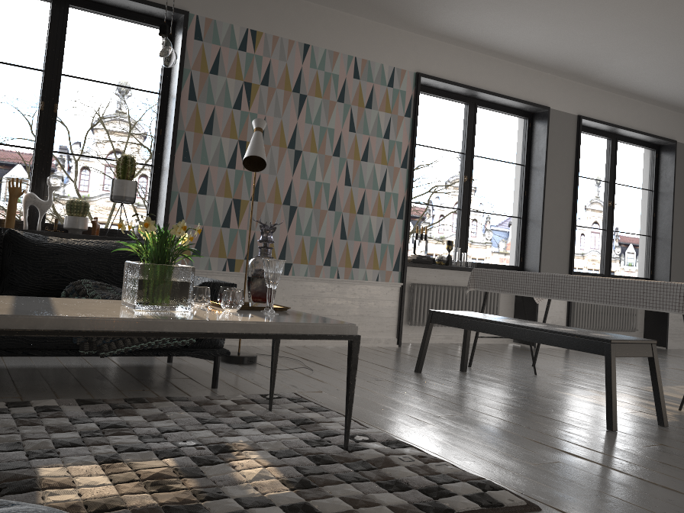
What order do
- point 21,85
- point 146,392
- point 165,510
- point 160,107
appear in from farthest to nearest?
point 21,85
point 160,107
point 146,392
point 165,510

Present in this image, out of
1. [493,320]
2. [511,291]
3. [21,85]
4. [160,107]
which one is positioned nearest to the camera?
[493,320]

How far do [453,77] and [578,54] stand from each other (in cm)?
127

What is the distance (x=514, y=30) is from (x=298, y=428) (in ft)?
15.1

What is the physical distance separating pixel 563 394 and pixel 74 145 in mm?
33541

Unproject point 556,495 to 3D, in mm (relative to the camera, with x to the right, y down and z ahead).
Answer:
(744, 826, 2400)

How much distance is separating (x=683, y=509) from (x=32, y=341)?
279 centimetres

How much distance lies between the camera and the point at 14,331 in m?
2.04

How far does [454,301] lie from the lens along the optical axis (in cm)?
704

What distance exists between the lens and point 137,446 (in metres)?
2.50

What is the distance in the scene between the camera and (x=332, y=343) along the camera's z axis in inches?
237

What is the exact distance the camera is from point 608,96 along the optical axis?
7.88 metres

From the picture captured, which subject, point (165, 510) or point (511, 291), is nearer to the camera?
point (165, 510)

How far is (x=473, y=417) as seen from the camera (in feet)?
11.7

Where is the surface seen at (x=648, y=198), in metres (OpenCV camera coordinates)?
(3.99, -0.76, 8.79)

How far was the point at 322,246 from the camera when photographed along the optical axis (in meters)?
5.97

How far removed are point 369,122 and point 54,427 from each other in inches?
166

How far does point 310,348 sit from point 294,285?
1.81 feet

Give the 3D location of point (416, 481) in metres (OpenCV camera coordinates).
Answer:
(0.25, 0.76, 2.35)

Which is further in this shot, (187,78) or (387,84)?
(387,84)

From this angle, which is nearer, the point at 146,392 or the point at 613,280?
the point at 146,392

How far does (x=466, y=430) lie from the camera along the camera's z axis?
129 inches

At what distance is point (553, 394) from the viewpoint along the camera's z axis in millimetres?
4479
